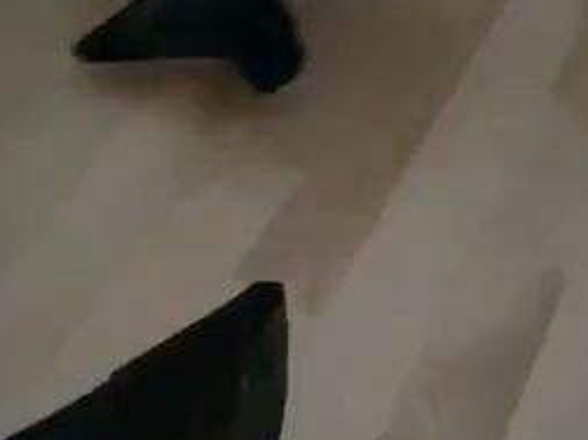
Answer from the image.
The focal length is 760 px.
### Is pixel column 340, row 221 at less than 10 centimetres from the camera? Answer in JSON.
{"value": false}

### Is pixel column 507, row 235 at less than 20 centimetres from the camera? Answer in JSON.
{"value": false}

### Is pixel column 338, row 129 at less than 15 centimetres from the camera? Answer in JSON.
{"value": false}

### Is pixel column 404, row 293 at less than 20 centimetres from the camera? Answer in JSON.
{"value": false}

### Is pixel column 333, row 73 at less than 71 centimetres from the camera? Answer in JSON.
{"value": true}

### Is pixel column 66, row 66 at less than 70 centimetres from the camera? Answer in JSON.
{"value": true}

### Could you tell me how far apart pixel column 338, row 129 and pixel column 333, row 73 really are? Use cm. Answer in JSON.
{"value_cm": 3.5}

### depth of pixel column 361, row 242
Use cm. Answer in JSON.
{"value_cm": 34.4}

